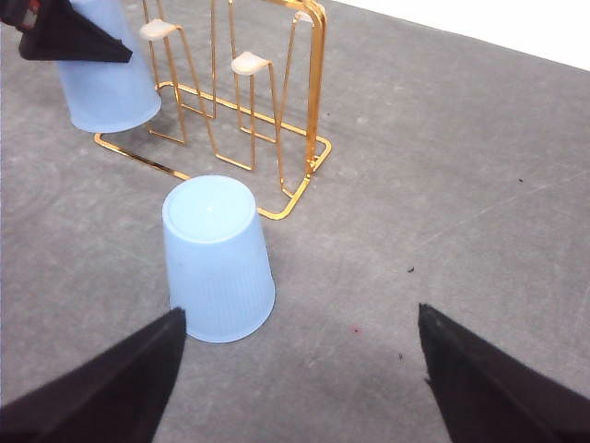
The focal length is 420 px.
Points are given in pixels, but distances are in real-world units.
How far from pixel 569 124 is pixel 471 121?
0.124 meters

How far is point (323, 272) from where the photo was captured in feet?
1.175

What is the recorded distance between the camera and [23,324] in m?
0.311

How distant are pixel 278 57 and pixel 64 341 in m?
0.431

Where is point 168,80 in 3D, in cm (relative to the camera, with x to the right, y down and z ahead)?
(-16.7, -17.3, 51.9)

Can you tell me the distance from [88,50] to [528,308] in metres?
0.415

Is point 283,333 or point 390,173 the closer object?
point 283,333

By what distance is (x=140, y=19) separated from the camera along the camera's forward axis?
60.7 cm

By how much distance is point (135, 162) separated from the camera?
16.74 inches

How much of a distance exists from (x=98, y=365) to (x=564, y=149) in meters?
0.537

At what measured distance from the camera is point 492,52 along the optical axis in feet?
2.017

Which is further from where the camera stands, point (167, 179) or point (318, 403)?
point (167, 179)

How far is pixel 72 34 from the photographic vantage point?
32.0 cm

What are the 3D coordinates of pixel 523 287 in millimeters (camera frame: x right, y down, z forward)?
(190, 58, 362)

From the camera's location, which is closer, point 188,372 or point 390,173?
point 188,372

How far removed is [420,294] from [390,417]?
0.104m

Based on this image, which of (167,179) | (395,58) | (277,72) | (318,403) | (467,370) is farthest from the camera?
(395,58)

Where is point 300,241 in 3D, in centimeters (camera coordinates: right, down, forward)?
(-0.3, 1.9, 37.7)

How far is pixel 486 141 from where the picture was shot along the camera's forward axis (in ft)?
1.586

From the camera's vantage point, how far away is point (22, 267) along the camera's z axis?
13.45 inches

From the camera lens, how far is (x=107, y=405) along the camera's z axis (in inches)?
3.21

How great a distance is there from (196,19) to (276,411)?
0.558m

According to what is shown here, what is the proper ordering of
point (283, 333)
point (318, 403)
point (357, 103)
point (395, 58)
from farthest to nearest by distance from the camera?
point (395, 58)
point (357, 103)
point (283, 333)
point (318, 403)
